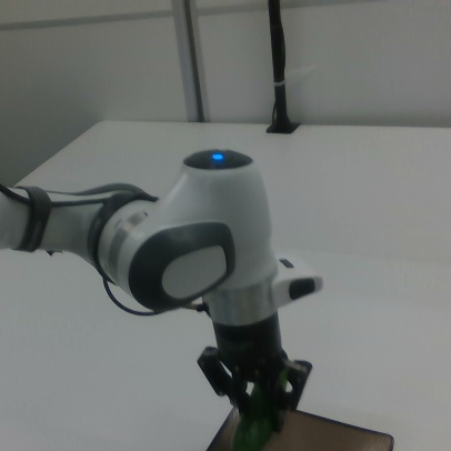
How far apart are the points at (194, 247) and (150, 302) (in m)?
0.070
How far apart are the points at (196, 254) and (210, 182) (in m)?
0.071
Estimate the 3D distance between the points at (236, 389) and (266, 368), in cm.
5.5
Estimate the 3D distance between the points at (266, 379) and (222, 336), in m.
0.081
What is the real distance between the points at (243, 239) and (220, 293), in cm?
6.9
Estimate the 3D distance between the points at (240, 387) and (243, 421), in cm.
5.9
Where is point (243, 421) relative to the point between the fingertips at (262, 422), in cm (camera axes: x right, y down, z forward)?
-2.4, -0.2, -0.1
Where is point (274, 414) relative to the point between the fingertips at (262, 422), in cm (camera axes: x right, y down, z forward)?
0.9, -1.7, -3.4
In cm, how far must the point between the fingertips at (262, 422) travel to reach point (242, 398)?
4.3
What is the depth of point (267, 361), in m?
0.768
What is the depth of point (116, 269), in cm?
65.6
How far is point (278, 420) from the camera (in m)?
0.816
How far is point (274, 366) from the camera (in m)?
0.766
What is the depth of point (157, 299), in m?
0.643
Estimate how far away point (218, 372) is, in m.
0.828
